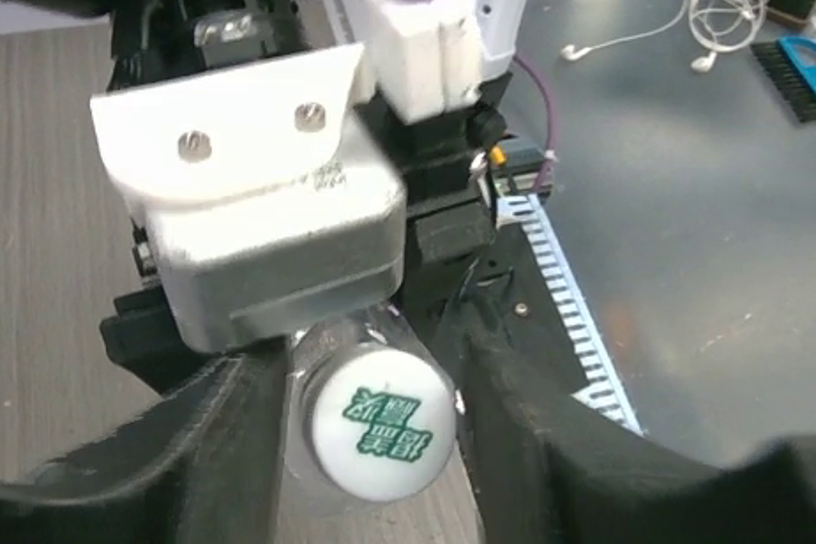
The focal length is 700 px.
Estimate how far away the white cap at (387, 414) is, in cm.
13.0
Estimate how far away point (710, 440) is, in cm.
48.3
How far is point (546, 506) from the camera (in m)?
0.079
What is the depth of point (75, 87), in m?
0.617
